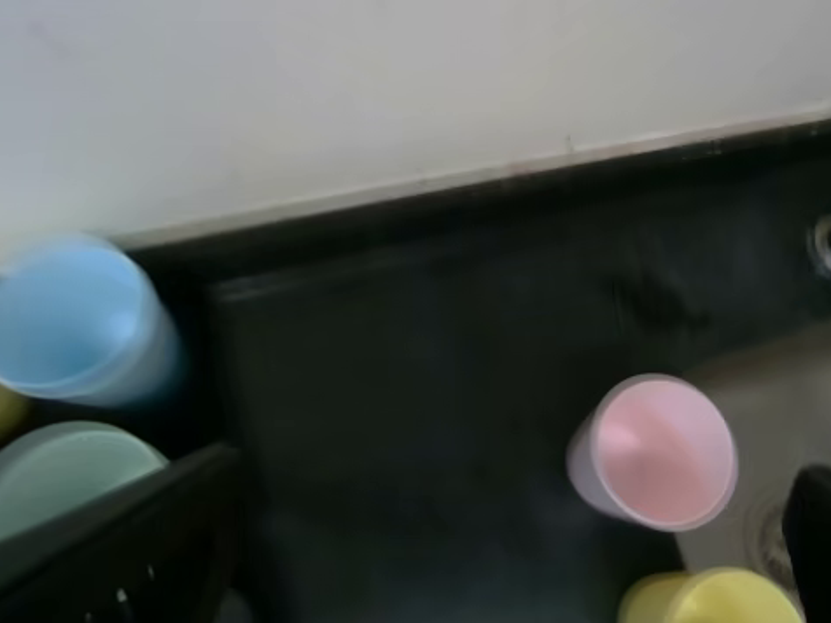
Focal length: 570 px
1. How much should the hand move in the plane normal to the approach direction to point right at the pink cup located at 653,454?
It's 8.3 centimeters right and 14.4 centimeters down.
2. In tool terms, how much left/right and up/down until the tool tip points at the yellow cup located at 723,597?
Approximately 11.2 centimeters right and 18.2 centimeters down.
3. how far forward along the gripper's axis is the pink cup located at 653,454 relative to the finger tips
19.2 centimeters or so.
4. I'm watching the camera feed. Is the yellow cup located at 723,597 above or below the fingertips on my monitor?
The yellow cup located at 723,597 appears below the fingertips in the image.
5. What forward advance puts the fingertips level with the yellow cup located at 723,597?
12.9 centimeters forward.
